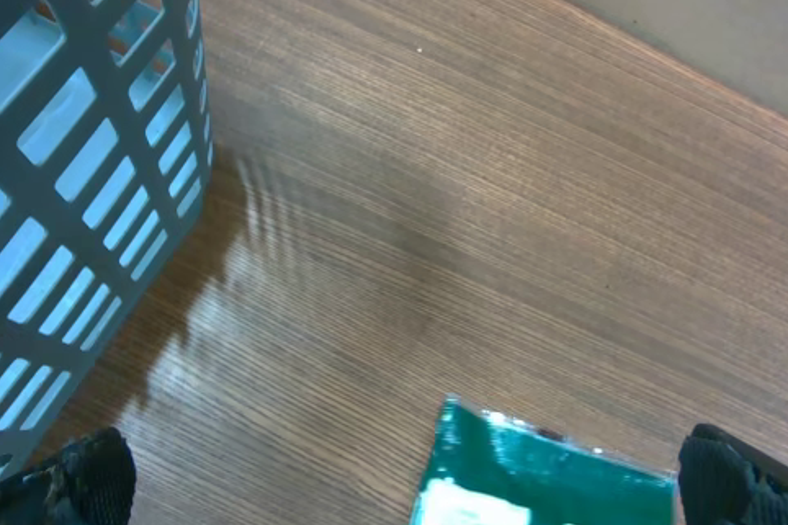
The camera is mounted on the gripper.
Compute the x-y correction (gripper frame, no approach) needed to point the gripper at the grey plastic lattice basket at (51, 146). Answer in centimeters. Left 9.9 cm, up 3.9 cm.
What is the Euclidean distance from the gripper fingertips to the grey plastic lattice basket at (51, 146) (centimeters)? 12.9 cm.
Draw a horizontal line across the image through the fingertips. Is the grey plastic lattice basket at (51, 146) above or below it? Above.
